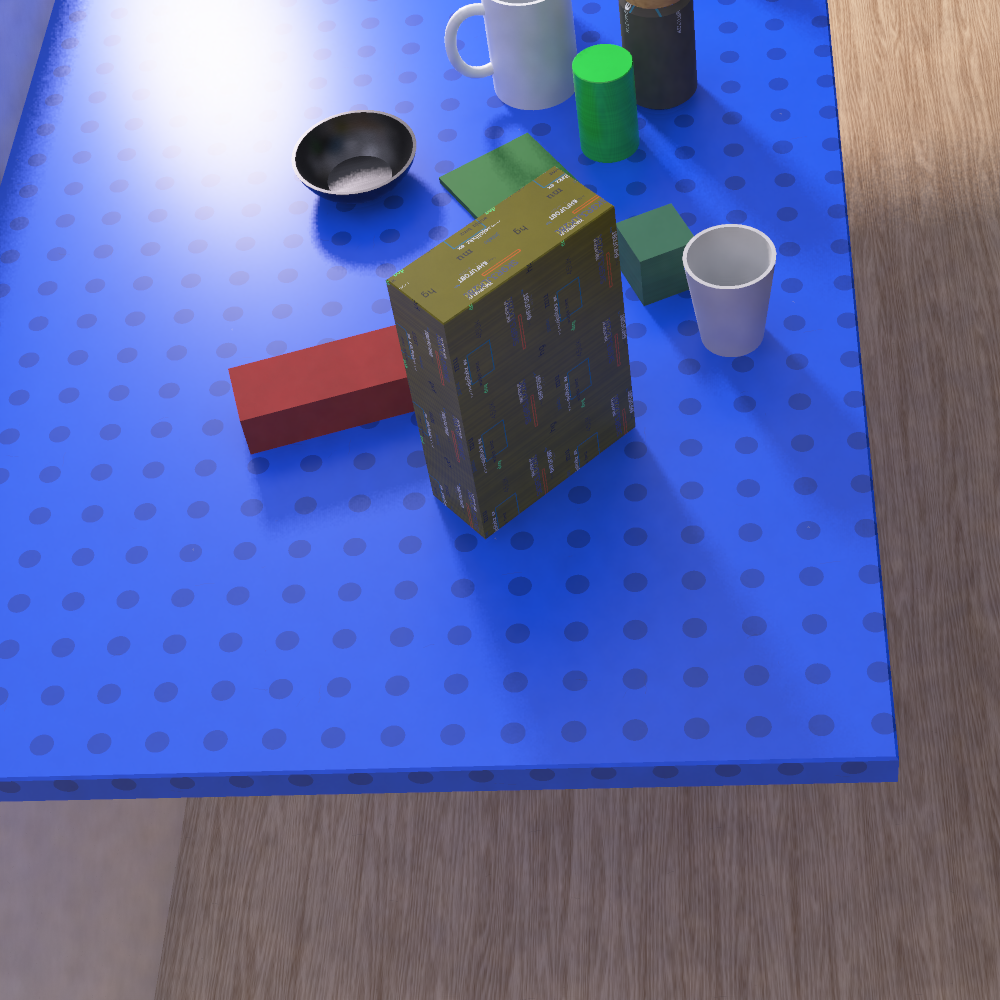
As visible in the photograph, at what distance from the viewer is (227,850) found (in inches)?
86.77

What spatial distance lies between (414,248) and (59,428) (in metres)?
0.319

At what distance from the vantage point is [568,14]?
167.9cm

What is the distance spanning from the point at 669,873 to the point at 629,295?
2.567 ft

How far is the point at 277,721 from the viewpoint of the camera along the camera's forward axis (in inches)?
53.51

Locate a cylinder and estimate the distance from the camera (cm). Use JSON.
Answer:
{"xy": [606, 103], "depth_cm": 162.6}

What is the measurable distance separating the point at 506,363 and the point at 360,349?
214mm

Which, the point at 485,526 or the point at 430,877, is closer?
the point at 485,526

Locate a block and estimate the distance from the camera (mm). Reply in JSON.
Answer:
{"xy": [321, 389], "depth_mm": 1497}

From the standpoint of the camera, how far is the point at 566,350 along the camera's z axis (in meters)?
1.374

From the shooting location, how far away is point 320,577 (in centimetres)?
143.3

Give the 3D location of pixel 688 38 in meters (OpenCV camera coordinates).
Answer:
(0.155, -0.379, 1.660)

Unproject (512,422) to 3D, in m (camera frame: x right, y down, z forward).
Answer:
(0.009, -0.053, 1.378)

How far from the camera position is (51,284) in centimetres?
166.0

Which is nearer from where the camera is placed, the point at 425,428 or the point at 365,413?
the point at 425,428

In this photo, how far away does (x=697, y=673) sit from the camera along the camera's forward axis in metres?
1.345

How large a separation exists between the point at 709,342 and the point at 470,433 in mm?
253

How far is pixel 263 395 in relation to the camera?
1500 mm

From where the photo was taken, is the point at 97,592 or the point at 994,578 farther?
the point at 994,578
